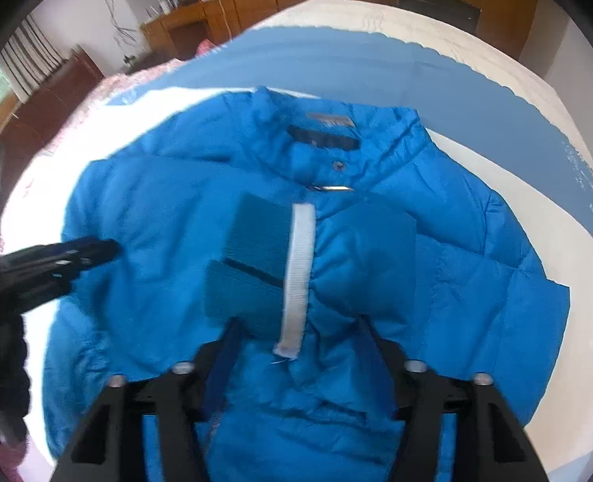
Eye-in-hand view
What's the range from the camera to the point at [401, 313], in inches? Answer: The camera is 4.8 in from the point at [401, 313].
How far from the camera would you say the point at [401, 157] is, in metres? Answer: The depth is 0.177 m.
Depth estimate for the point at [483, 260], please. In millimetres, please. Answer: Roughly 137 mm from the viewpoint.
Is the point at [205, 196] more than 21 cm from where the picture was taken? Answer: No.
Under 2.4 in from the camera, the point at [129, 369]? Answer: No.
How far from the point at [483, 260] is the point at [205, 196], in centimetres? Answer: approx 20.2 cm
